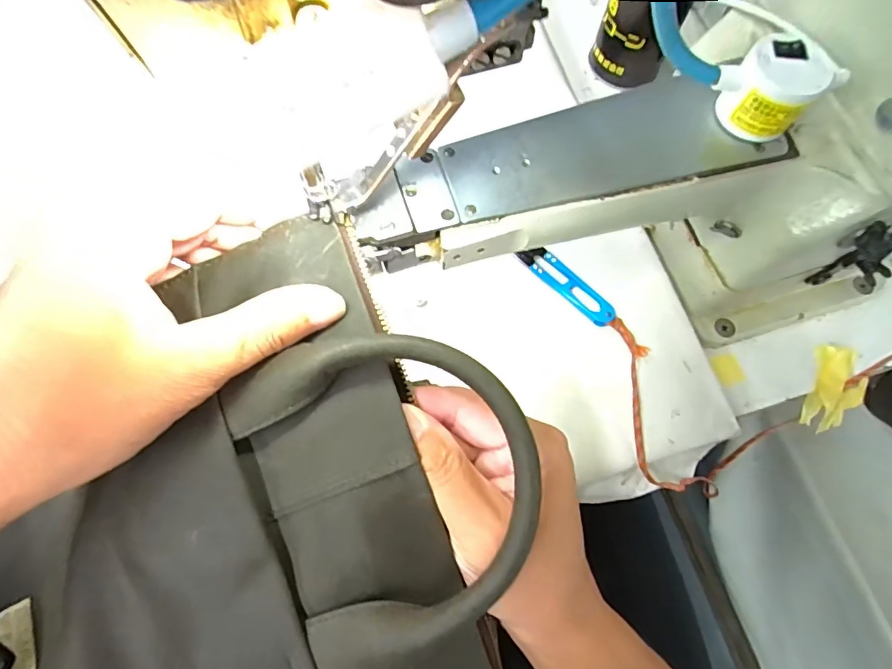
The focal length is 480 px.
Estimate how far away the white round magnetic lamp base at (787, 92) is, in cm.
22.6
